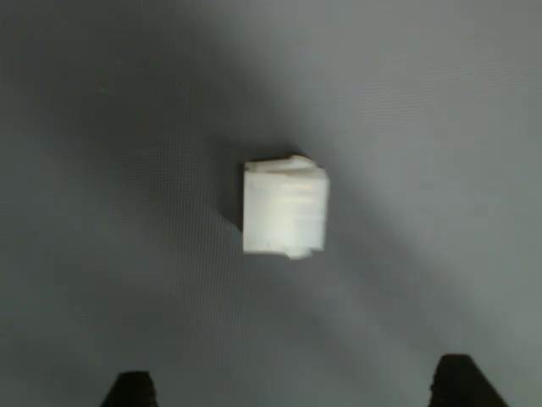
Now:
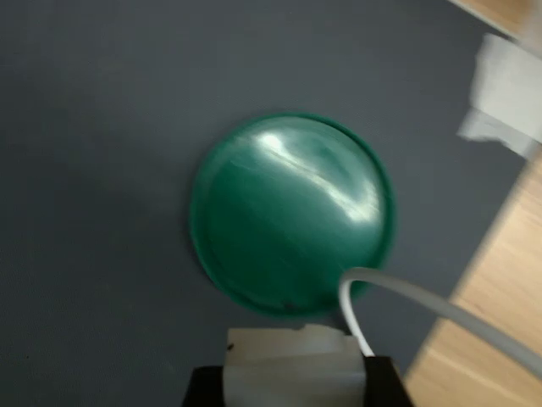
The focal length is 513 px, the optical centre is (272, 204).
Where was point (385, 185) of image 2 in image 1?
out of view
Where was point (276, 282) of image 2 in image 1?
out of view
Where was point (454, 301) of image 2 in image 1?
out of view
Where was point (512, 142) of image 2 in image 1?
out of view
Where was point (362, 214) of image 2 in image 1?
out of view
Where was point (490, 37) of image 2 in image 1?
out of view
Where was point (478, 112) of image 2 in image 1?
out of view
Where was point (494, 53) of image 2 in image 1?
out of view
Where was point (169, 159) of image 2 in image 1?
out of view
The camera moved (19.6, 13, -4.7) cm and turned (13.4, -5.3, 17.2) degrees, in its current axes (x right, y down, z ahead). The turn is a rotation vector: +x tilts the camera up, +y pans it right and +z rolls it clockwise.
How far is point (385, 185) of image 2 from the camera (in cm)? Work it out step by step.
Same point in image 1: out of view, so can't triangulate
Depth by eye ~ 22.2 cm
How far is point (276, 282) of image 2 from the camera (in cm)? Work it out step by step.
Same point in image 1: out of view, so can't triangulate
Depth by eye ~ 22.6 cm
